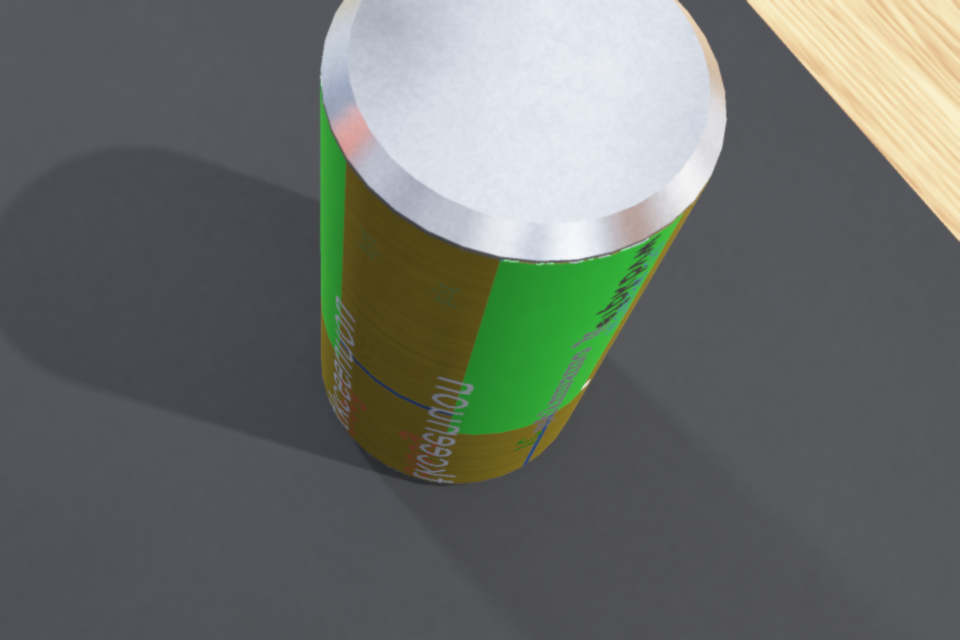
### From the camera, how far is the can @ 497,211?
15.9 centimetres

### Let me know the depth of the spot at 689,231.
30.8 centimetres

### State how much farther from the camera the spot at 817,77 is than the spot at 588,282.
102.0 centimetres

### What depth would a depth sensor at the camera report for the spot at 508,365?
19.7 centimetres

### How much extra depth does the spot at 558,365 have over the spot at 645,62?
2.9 centimetres

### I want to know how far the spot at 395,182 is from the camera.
16.1 centimetres

